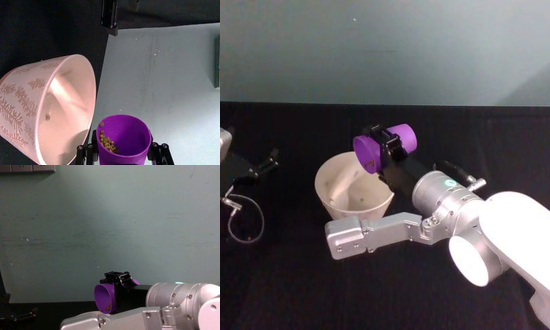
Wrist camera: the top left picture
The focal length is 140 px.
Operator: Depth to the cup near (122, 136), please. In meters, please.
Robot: 0.165 m
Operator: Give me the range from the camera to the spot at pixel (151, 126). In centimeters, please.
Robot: 70.1 cm
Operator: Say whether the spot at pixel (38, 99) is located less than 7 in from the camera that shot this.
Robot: Yes
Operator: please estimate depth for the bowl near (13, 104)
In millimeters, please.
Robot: 132 mm
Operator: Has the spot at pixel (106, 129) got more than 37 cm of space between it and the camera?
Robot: No
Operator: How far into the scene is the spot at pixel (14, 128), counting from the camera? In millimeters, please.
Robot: 130 mm
